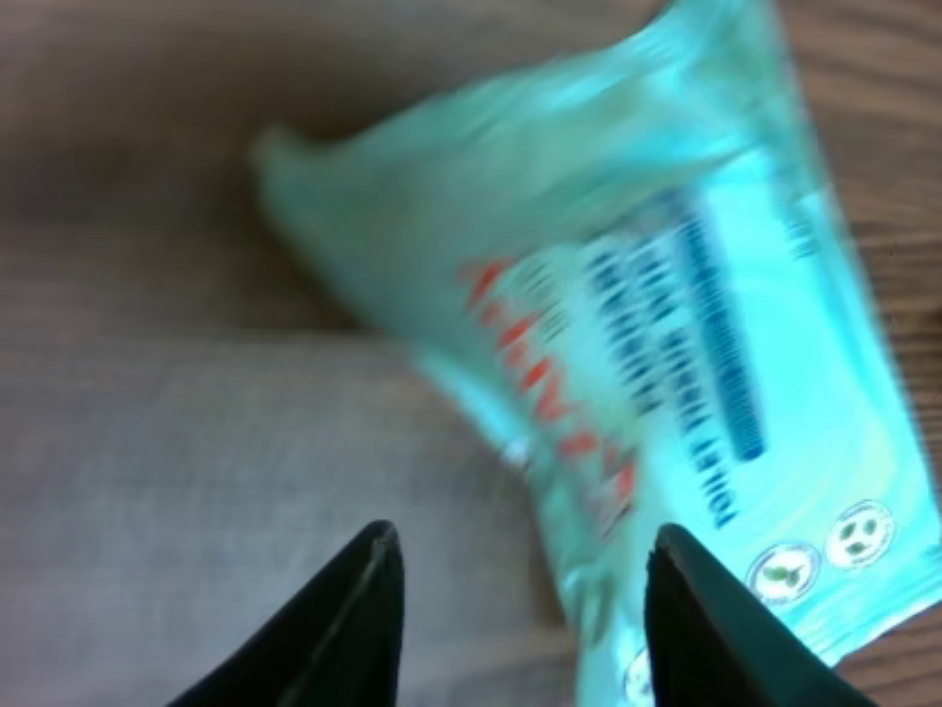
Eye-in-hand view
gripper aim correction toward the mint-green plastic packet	right 1 cm and up 4 cm
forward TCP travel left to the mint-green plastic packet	3 cm
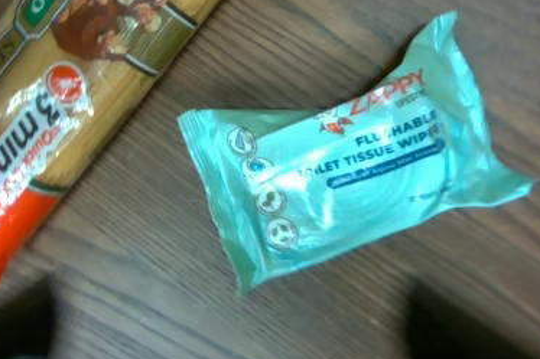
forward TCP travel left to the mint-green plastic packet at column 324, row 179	10 cm
